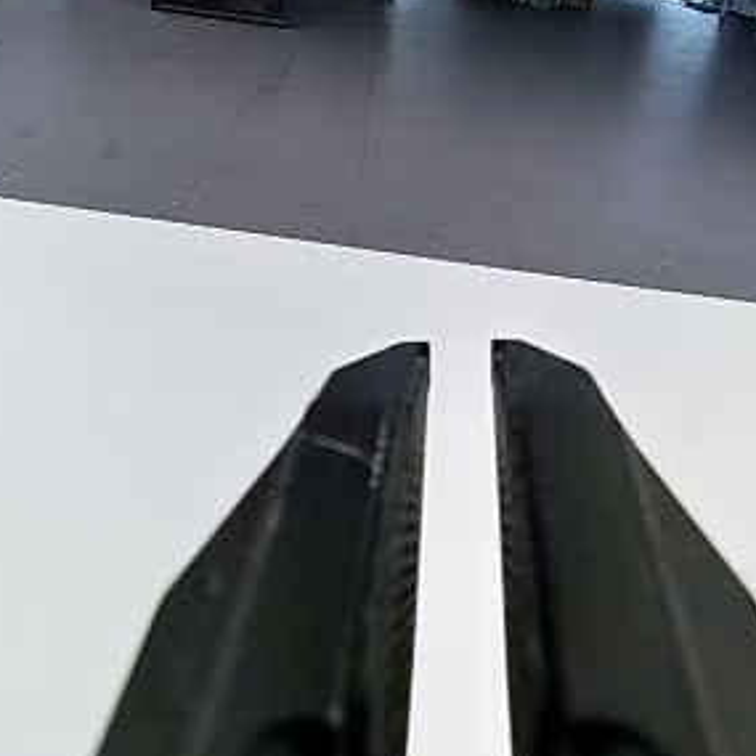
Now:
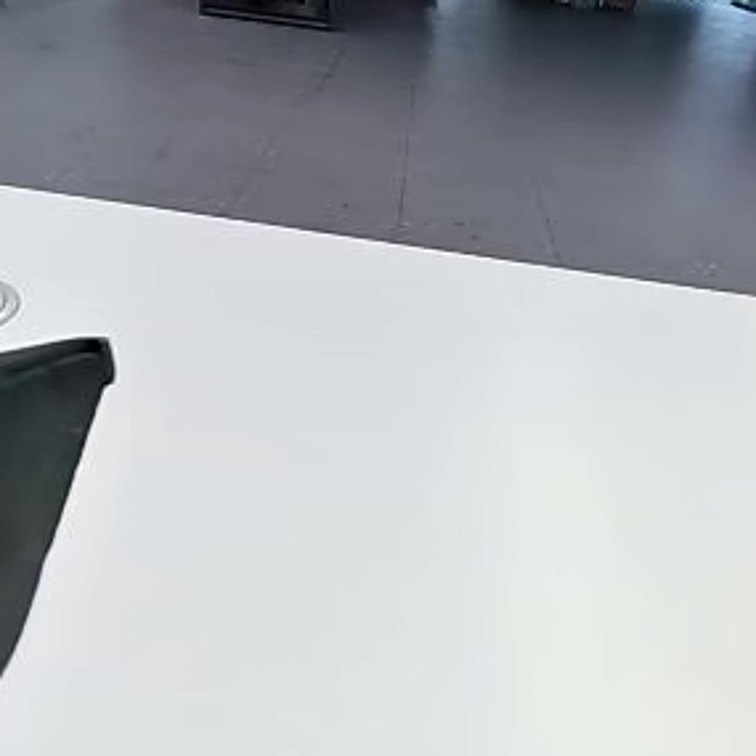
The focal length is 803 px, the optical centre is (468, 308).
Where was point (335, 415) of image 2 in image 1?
[264, 418]
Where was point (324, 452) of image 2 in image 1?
[251, 455]
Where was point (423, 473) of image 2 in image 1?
hidden
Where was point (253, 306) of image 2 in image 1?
[185, 309]
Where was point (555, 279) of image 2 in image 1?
[493, 280]
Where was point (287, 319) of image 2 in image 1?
[220, 322]
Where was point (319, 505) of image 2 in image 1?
hidden
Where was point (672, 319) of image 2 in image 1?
[607, 318]
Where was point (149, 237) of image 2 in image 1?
[81, 240]
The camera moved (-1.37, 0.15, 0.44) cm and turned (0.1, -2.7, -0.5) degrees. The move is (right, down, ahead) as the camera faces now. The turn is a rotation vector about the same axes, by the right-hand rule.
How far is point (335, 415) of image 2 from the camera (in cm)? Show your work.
Same point in image 1: (264, 418)
Lens distortion: small
Without the rotation = (264, 418) rotated by (-0.1, 2.7, 0.5) degrees = (303, 417)
Shift in x = 303 - 335 = -32 px
Pixels from centre = 303 - 468 = -165 px
Depth = (focal length * move right - pixels from centre * move ahead) / shift = (803 * (-1.37) - (-165) * 0.44) / (-32) = (-1100.11 - (-72.6)) / (-32) = -1027.51 / (-32) = 32.1 cm
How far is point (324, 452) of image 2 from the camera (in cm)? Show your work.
Same point in image 1: (251, 455)
Lens distortion: small
Without the rotation = (251, 455) rotated by (-0.1, 2.7, 0.5) degrees = (290, 453)
Shift in x = 290 - 324 = -34 px
Pixels from centre = 290 - 468 = -178 px
Depth = (focal length * move right - pixels from centre * move ahead) / shift = (803 * (-1.37) - (-178) * 0.44) / (-34) = (-1100.11 - (-78.32)) / (-34) = -1021.79 / (-34) = 30.1 cm
